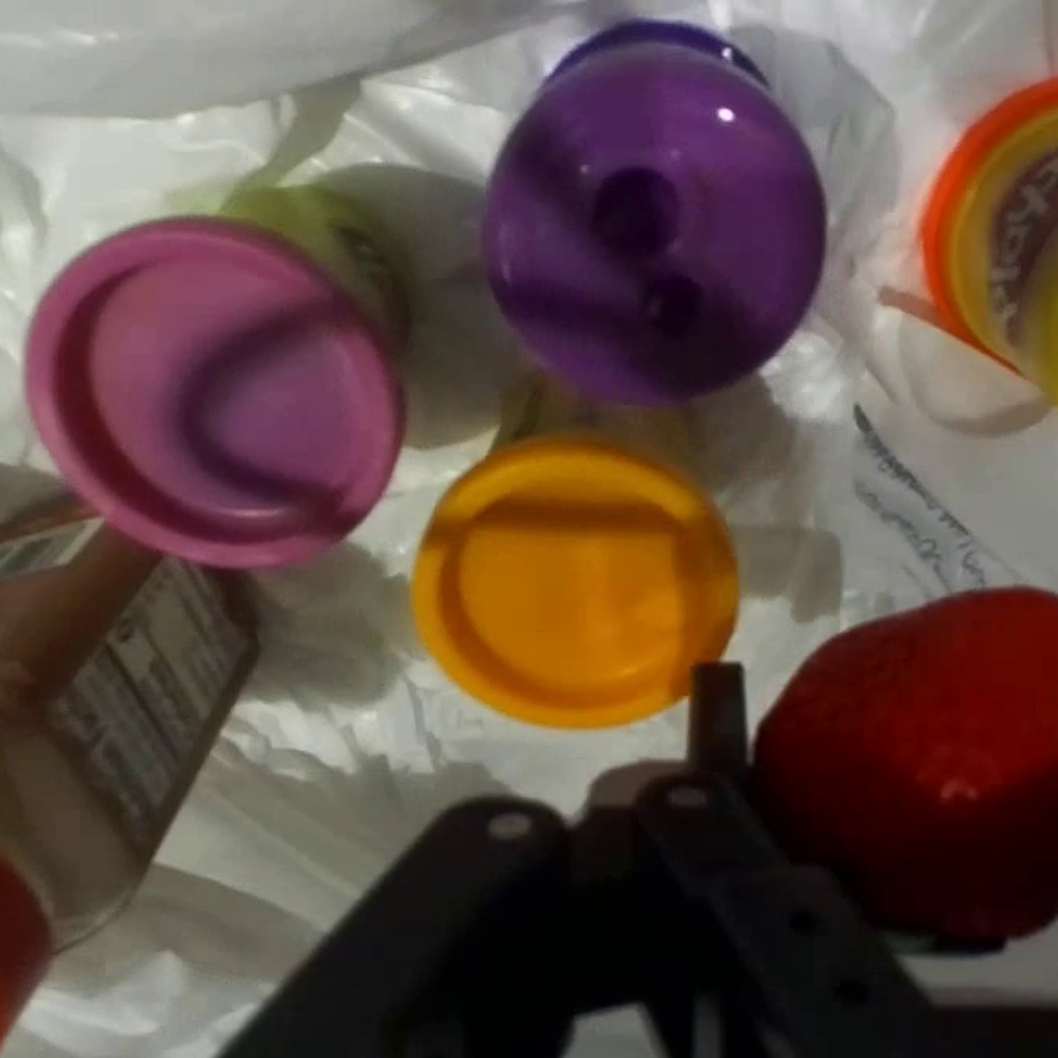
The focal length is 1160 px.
The pink-lidded tub located at 215,397 is approximately 5.1 cm in width.
In the comparison between the shiny purple container and the orange-lidded tub located at 576,585, the closer to the camera is the shiny purple container.
Taking depth into account, the shiny purple container located at 657,238 and the orange-lidded tub located at 576,585 are 5.7 cm apart.
